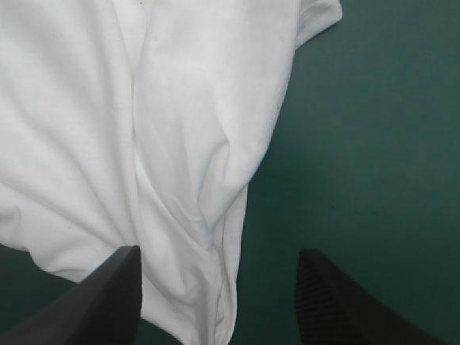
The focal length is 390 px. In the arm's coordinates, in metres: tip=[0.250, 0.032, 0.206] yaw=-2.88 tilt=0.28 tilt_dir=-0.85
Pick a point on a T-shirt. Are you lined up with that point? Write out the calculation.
T-shirt: at (191, 238)
Going straight down, the gripper lands at: (241, 202)
Gap right in the picture ≈ -0.025 m
Gap up in the picture ≈ -0.015 m
Picture right, in the arm's axes = (cos(yaw), sin(yaw)) = (cos(-2.88), sin(-2.88)) = (-0.966, -0.259)
Picture up, in the arm's axes = (-sin(yaw), cos(yaw)) = (0.259, -0.966)
Move = gap right × picture right + gap up × picture up = -0.025 × (-0.966, -0.259) + (-0.015) × (0.259, -0.966) = (0.020, 0.021) m
Target = tip + move = (0.250, 0.032) + (0.020, 0.021) = (0.270, 0.053) m
Distance to move = √(0.020² + 0.021²) = 0.029 m
Lined up (within 0.02 m)? 0.029 ≥ 0.02, so no
